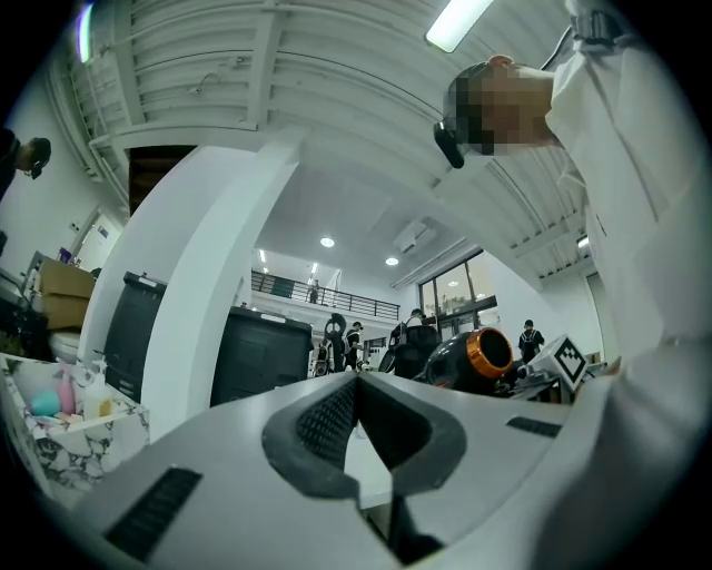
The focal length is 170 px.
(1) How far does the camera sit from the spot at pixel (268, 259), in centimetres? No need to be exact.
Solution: 680cm
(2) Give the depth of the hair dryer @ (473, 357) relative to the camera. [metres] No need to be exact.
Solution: 0.18m
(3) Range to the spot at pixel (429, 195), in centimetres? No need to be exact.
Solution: 160cm
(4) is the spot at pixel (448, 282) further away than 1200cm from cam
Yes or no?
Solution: no
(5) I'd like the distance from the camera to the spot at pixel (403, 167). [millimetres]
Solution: 1491mm
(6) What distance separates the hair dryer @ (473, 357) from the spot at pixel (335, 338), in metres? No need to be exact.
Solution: 0.92m
